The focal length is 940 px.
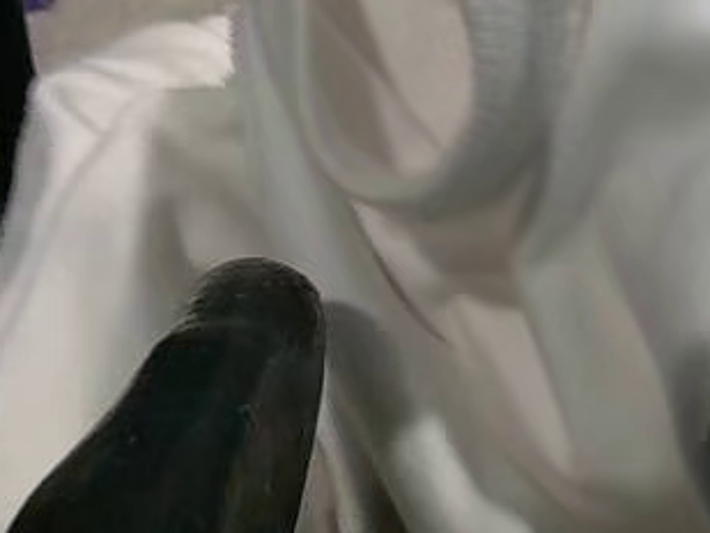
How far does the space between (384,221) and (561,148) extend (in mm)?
33

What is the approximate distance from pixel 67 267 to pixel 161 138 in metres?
0.03

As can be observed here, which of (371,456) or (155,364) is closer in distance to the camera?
(155,364)

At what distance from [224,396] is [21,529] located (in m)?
0.02

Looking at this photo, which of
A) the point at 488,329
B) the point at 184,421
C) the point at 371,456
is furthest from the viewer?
the point at 371,456

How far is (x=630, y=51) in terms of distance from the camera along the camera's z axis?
0.266 feet

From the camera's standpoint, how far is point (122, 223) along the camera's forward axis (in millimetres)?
189

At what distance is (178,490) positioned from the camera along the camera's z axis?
0.214 feet

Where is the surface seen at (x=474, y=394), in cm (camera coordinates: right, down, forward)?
(1.4, 1.5, 11.2)

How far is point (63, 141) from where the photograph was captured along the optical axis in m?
0.22

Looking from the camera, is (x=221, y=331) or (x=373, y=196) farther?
(x=373, y=196)

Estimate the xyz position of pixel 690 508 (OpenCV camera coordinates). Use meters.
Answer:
(0.031, 0.022, 0.083)

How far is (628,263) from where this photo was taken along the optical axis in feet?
0.28

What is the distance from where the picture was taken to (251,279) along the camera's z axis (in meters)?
0.09

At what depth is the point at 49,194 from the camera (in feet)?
0.68

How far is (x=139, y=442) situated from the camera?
6.8 cm

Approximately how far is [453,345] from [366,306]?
1.7cm

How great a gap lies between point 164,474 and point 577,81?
0.162 ft

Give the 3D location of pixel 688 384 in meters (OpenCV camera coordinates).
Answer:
(0.029, 0.010, 0.080)

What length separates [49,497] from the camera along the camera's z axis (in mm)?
66

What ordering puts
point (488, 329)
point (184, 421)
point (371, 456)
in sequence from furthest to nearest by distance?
point (371, 456), point (488, 329), point (184, 421)
